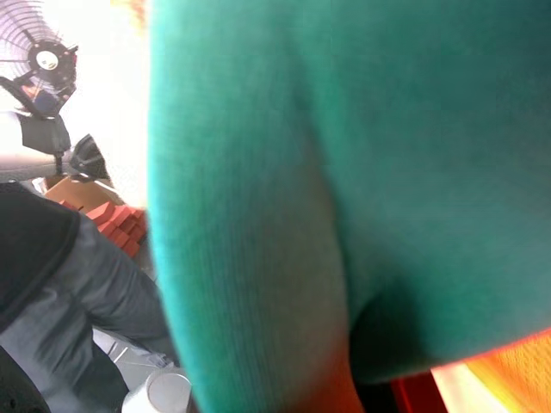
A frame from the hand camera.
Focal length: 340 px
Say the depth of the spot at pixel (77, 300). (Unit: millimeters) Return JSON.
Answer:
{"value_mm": 663}
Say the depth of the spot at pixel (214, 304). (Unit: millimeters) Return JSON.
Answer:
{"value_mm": 52}
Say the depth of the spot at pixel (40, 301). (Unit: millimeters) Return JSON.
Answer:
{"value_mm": 603}
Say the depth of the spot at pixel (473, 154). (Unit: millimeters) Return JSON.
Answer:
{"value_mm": 51}
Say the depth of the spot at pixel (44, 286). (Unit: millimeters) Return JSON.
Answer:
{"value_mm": 610}
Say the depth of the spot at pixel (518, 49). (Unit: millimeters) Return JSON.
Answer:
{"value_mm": 46}
